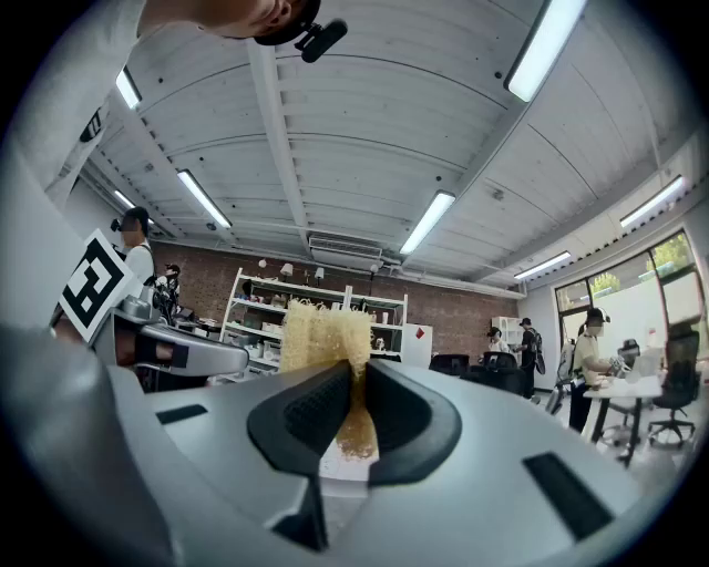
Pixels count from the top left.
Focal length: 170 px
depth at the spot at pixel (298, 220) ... 7.6 feet
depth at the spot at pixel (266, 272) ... 10.7 feet
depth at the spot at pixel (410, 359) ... 8.1 feet
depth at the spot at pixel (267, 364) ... 7.3 feet
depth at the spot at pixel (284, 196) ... 6.9 feet
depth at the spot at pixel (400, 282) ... 11.4 feet
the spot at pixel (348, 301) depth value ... 8.6 feet
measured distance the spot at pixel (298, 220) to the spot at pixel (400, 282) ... 7.6 feet
